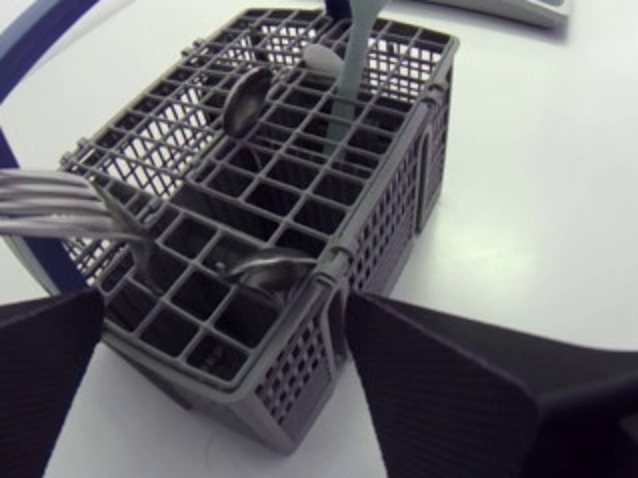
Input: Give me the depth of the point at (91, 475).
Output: The point at (91, 475) is at a depth of 21.6 centimeters.
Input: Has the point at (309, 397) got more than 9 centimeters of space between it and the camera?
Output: Yes
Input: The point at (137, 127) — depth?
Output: The camera's distance to the point at (137, 127) comes out to 21.0 centimeters.
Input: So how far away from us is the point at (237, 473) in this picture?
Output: The estimated depth of the point at (237, 473) from the camera is 21.7 centimeters.
